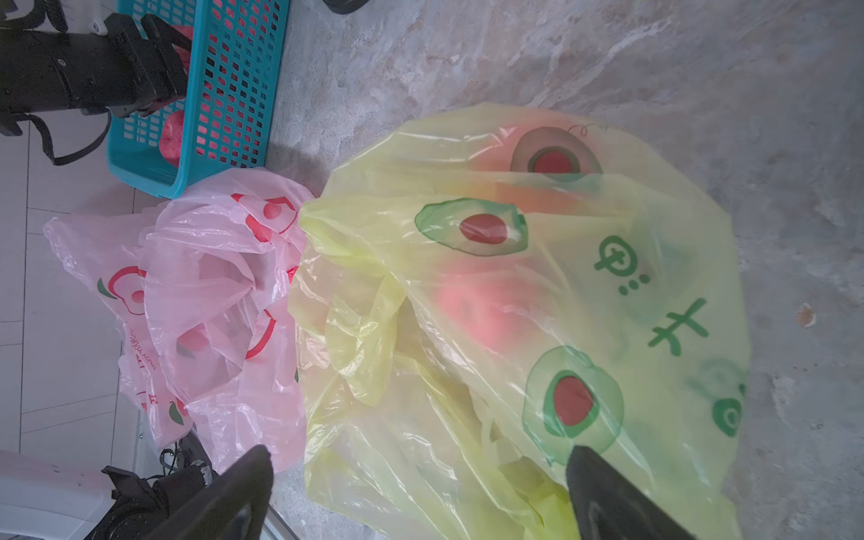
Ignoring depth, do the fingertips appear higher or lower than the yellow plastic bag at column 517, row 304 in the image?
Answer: The fingertips are lower in the image.
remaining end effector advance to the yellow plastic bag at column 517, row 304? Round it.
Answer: Something like 0.05 m.
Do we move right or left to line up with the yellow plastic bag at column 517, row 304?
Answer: That's right.
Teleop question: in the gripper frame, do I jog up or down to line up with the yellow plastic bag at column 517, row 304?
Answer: Go up.
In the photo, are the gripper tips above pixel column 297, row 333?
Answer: No.
